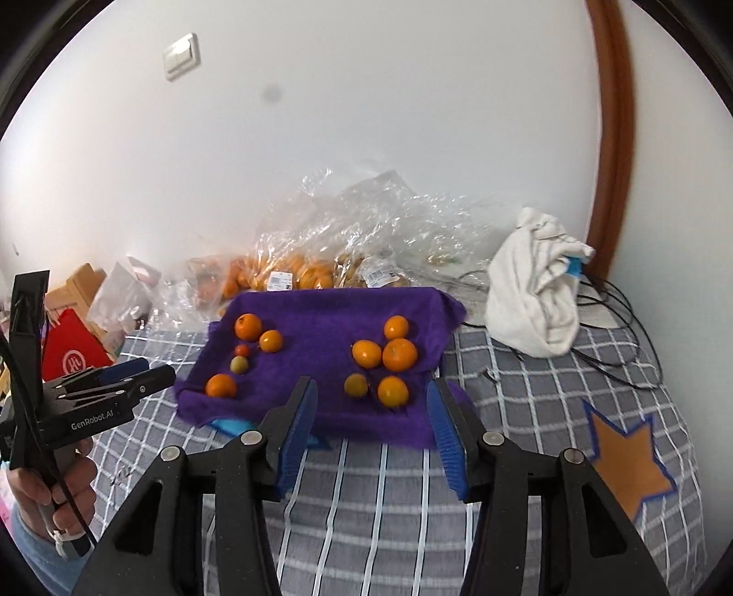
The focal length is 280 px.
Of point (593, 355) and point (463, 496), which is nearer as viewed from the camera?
point (463, 496)

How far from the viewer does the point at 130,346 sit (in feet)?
1.38

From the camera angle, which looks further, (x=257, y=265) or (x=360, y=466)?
(x=257, y=265)

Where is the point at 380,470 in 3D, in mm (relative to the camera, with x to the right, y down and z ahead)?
(9, 158, 251)

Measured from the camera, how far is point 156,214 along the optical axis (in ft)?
1.70

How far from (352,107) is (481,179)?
25.8 centimetres

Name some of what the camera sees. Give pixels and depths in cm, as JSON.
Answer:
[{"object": "white cloth", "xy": [536, 284], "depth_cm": 31.6}, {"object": "purple towel", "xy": [320, 321], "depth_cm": 42.2}]

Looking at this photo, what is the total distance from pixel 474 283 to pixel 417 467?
0.30 metres

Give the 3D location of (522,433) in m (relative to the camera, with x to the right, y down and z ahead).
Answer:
(0.159, 0.128, 0.248)

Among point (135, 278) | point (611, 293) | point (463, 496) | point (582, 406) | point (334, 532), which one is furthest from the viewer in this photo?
point (135, 278)

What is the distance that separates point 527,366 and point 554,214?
346 millimetres

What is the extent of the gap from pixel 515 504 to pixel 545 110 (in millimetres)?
565

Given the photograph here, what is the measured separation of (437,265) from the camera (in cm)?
46.1

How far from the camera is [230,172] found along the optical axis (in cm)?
46.0

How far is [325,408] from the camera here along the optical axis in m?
0.31

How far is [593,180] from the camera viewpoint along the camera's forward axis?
0.39 meters

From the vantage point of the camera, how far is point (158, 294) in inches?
17.45

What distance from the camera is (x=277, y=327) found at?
0.42m
